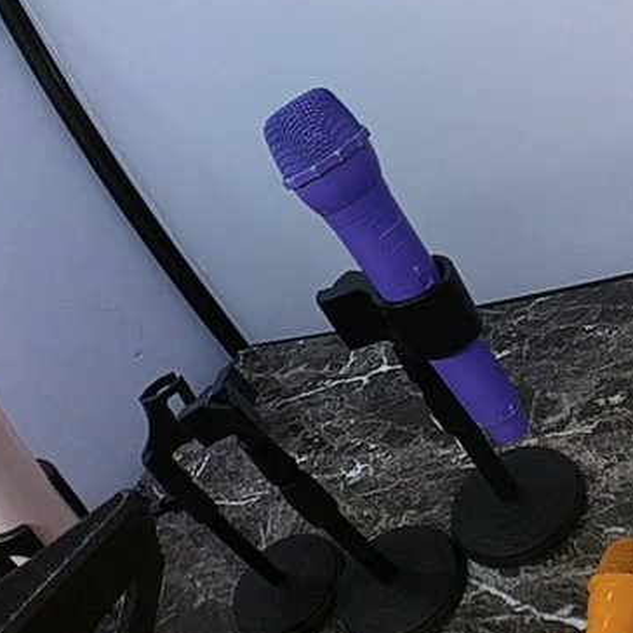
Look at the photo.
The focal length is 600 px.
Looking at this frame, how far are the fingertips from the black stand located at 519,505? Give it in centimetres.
35.8 cm

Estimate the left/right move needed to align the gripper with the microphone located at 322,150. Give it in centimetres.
3.9 cm to the left

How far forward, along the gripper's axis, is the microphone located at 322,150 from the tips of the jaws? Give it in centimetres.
19.6 cm

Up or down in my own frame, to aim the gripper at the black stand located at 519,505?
down

